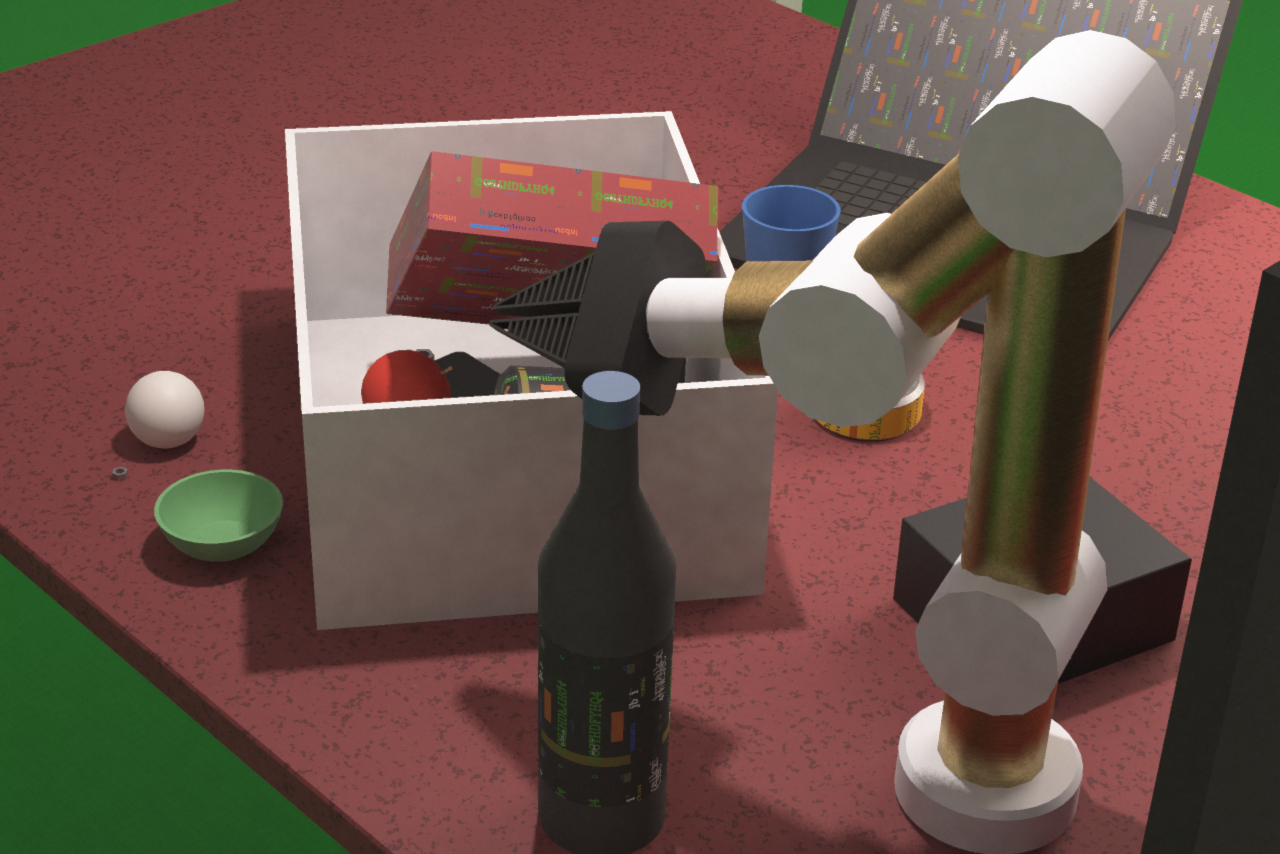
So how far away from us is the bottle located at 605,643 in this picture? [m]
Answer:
1.19
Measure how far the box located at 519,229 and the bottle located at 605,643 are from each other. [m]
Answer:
0.39
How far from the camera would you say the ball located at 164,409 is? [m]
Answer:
1.58
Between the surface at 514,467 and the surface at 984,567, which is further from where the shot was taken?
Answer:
surface at 514,467
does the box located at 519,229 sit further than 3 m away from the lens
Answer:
no
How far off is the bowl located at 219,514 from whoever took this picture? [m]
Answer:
1.54
